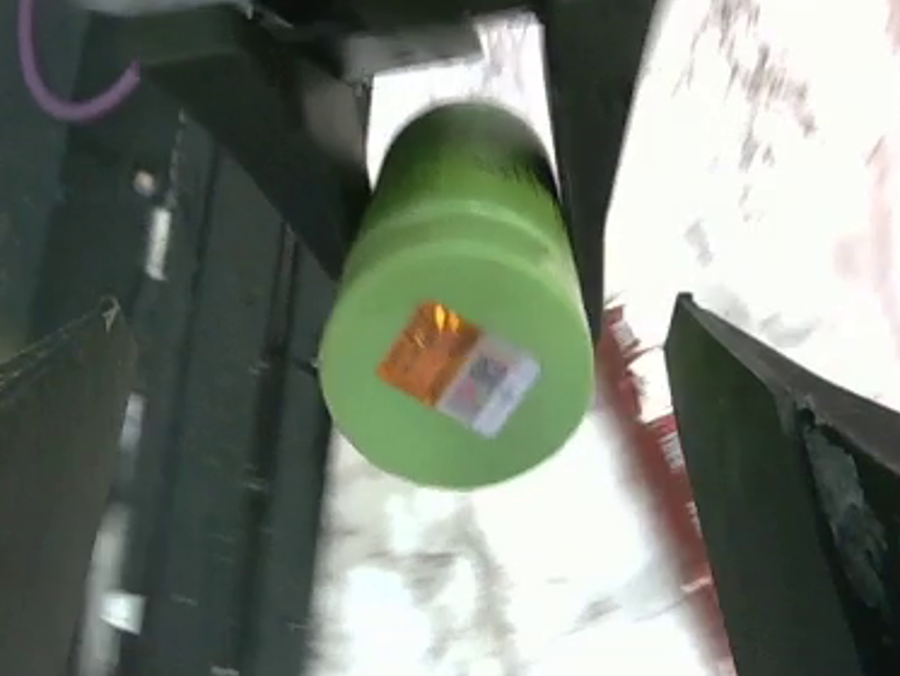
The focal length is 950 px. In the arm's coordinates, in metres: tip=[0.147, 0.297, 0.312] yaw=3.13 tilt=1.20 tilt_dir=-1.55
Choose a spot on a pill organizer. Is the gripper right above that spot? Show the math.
Pill organizer: pixel (652, 447)
Spot straight below the gripper: (412, 354)
Gap right in the image ≈ 0.072 m
Gap up in the image ≈ 0.003 m
Image right, in the arm's axes = (cos(yaw), sin(yaw)) = (cos(3.13), sin(3.13)) = (-1.000, 0.012)
Image up, in the arm's axes = (-sin(yaw), cos(yaw)) = (-0.012, -1.000)
Move = gap right * image right + gap up * image up = 0.072 * (-1.000, 0.012) + 0.003 * (-0.012, -1.000) = (-0.072, -0.002) m
Target = tip + move = (0.147, 0.297) + (-0.072, -0.002) = (0.075, 0.295) m
Length of the move = sqrt((-0.072)^2 + (-0.002)^2) = 0.072 m
Lined up (within 0.02 m)? 0.072 >= 0.02, so no
